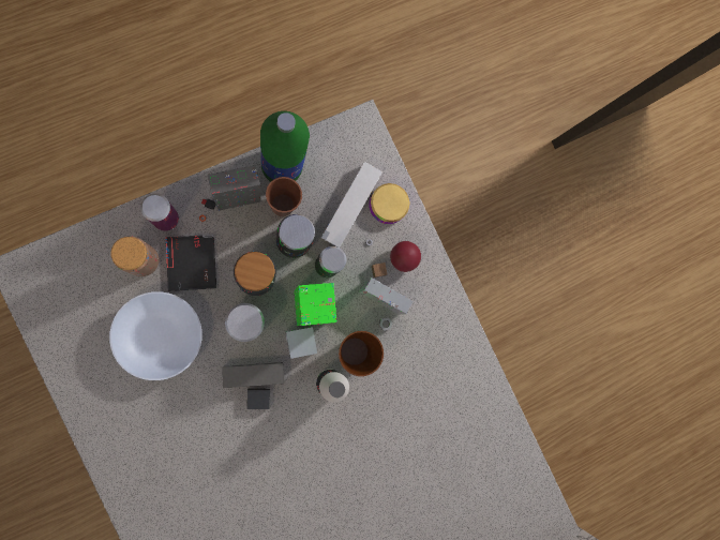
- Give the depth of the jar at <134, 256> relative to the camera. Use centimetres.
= 124
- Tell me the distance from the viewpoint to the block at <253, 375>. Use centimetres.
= 135
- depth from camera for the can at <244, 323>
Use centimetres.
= 128
